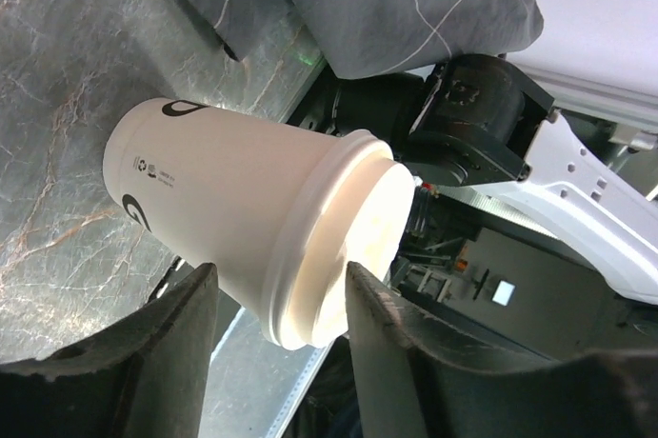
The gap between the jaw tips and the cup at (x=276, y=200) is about 2.8 centimeters.
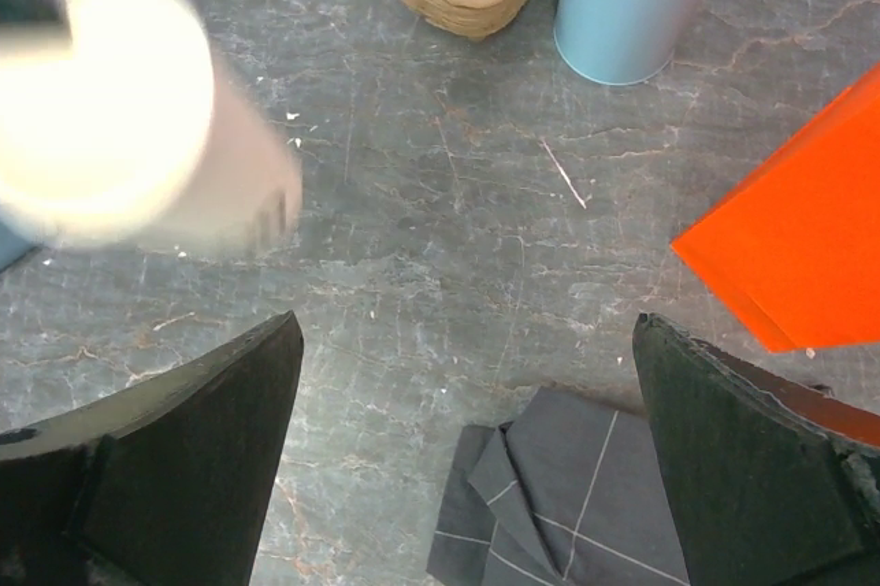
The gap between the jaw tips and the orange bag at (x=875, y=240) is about 23.1 centimeters.
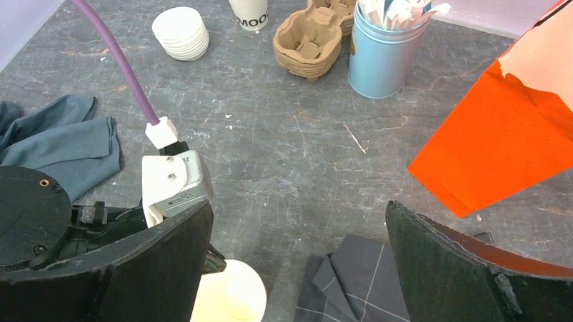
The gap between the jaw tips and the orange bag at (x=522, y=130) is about 25.2 centimeters.
